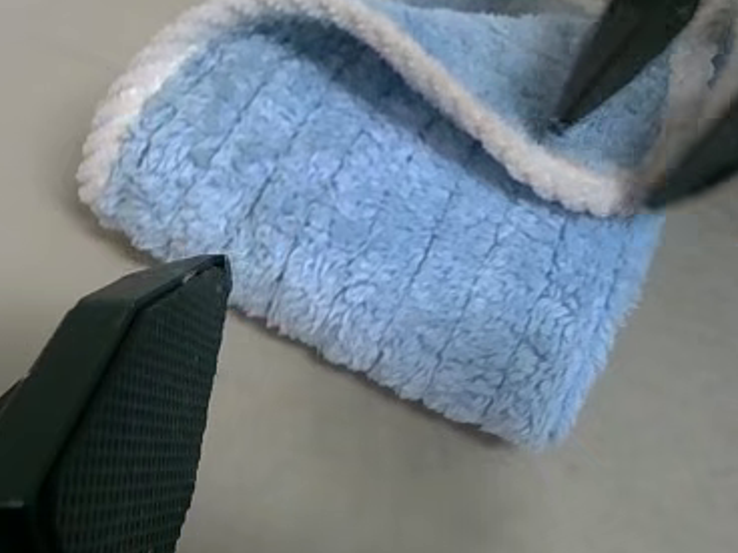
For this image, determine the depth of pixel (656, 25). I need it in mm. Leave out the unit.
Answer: 177
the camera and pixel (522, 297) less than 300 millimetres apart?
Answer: yes
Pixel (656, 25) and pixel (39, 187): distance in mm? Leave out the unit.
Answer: 141
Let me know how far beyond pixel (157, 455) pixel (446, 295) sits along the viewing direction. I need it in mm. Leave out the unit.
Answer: 80
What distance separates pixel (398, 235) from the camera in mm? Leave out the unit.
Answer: 166
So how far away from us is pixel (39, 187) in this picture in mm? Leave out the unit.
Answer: 165
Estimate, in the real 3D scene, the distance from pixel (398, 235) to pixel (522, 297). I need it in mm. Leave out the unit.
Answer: 29
